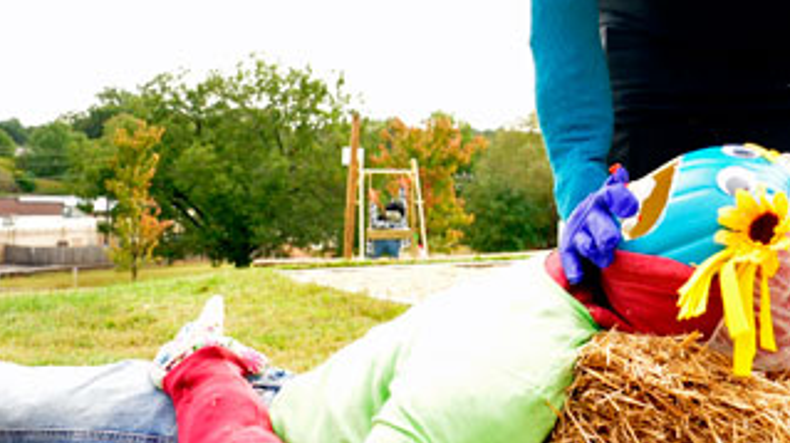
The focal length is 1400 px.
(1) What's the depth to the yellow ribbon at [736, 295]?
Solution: 155 cm
